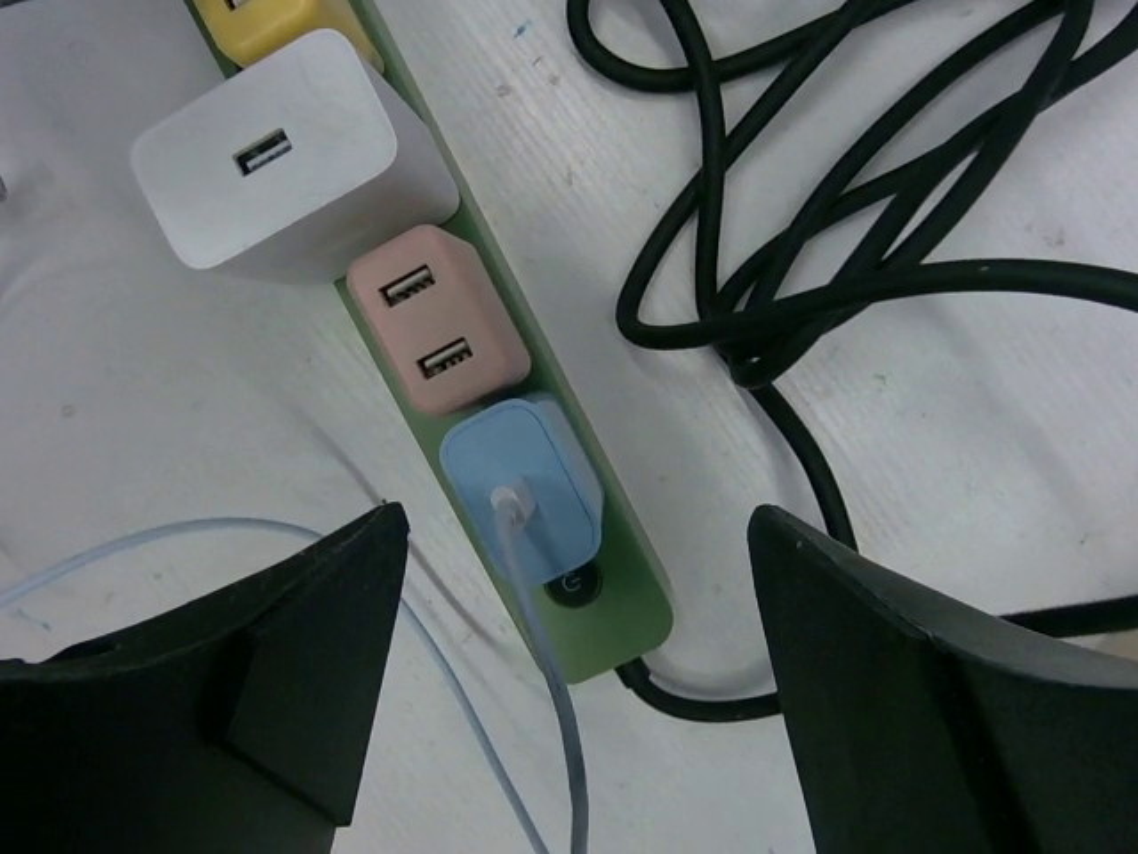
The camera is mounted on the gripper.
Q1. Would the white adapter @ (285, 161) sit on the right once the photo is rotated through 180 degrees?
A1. yes

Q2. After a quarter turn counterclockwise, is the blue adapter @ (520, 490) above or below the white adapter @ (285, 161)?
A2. above

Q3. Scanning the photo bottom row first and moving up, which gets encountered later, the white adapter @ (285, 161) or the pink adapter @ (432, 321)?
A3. the white adapter

